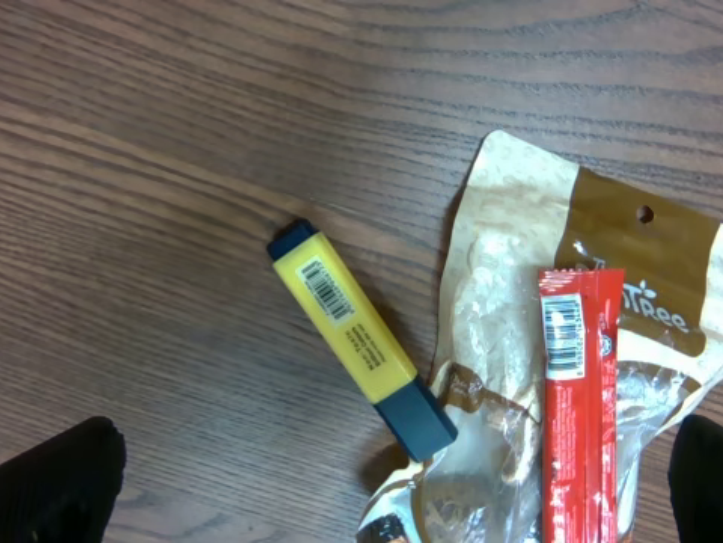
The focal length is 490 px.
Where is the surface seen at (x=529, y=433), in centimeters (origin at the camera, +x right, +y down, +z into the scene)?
(6.9, 6.7, 19.7)

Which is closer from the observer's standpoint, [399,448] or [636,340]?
[636,340]

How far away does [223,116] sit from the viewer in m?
0.21

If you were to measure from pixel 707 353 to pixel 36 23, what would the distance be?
30.5cm

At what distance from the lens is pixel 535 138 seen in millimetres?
208

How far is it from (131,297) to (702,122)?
10.43 inches

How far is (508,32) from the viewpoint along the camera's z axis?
0.656 ft

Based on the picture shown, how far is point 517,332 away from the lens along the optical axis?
19.7 cm

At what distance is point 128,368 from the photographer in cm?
23.4

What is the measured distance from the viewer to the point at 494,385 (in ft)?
0.66

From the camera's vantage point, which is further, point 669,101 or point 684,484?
point 669,101

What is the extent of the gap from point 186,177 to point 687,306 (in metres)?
0.22

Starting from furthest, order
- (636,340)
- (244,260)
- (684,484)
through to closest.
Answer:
1. (244,260)
2. (636,340)
3. (684,484)

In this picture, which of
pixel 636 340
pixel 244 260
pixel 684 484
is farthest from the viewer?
pixel 244 260

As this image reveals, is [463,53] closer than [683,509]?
No

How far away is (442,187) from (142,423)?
0.18m

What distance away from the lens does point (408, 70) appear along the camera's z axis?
0.20 meters

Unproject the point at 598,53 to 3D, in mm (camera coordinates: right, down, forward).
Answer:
(100, -92, 200)

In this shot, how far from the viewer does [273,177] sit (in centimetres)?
21.4

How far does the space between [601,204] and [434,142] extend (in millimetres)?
77

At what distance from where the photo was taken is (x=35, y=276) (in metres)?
0.23

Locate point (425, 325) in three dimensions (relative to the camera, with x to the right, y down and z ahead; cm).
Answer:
(3.0, 2.5, 22.6)

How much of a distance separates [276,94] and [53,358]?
0.16m
